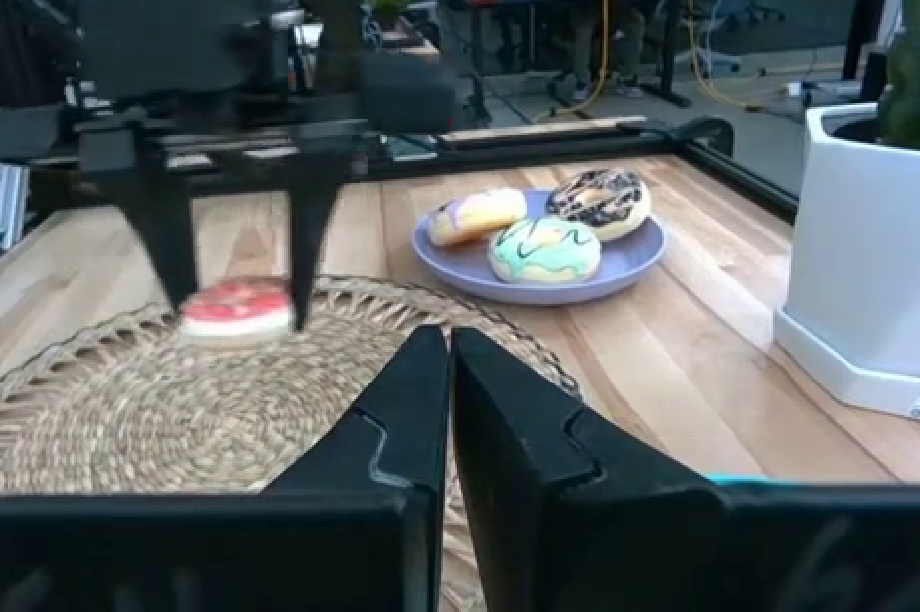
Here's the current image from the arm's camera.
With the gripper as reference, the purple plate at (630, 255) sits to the right.
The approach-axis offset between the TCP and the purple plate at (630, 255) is 37 centimeters.
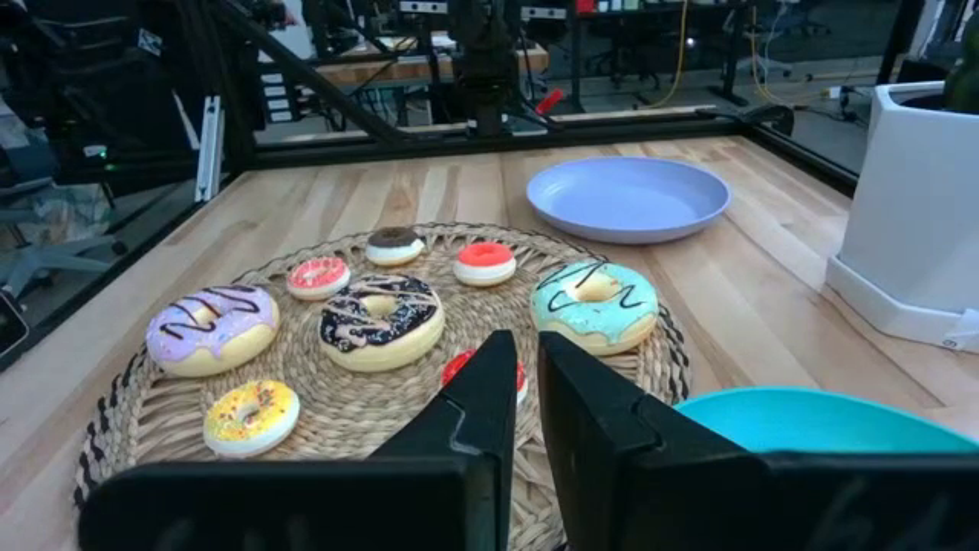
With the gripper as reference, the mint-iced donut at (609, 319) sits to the right.
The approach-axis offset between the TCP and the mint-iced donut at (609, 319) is 18 centimeters.
